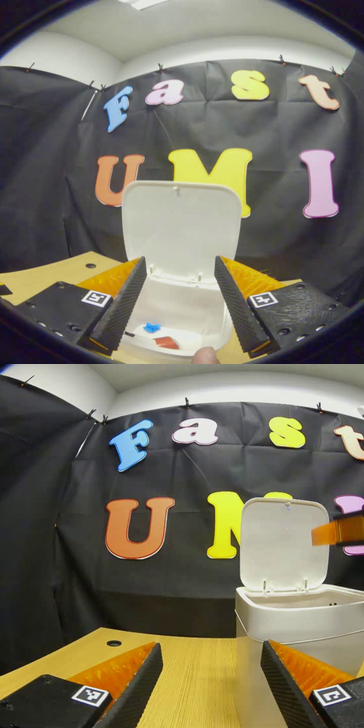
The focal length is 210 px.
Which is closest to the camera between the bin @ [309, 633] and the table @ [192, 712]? The bin
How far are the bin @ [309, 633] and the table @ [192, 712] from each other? 29.3 cm
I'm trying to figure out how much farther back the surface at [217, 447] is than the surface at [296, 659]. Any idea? 71.1 cm
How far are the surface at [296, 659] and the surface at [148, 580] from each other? 66.5 cm
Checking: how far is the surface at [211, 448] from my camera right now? 81.0 cm
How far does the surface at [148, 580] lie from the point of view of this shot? 73.1 cm
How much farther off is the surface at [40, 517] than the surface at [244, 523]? 36.5 cm
